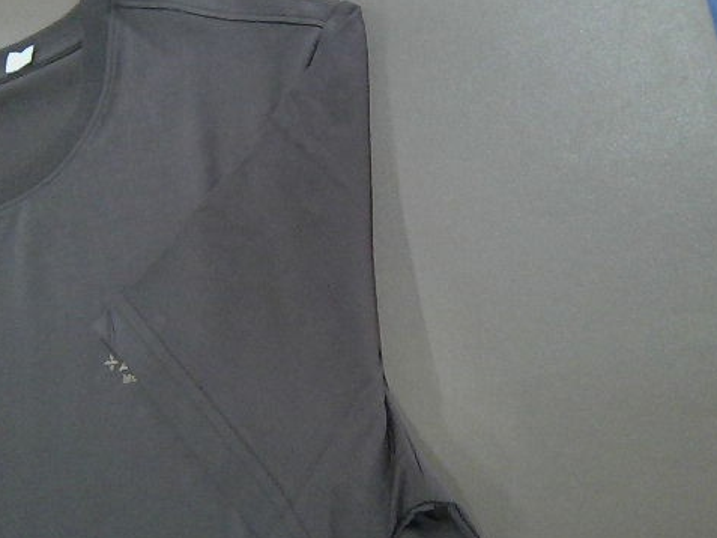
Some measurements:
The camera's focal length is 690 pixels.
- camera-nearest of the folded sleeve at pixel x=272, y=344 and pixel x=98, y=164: The folded sleeve at pixel x=272, y=344
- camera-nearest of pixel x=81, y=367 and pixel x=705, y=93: Pixel x=705, y=93
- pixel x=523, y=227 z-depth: 28.7 centimetres
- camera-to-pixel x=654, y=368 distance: 26.1 centimetres
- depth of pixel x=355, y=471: 29.1 centimetres
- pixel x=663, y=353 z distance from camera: 26.1 centimetres
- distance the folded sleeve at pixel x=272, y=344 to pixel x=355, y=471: 6.8 centimetres
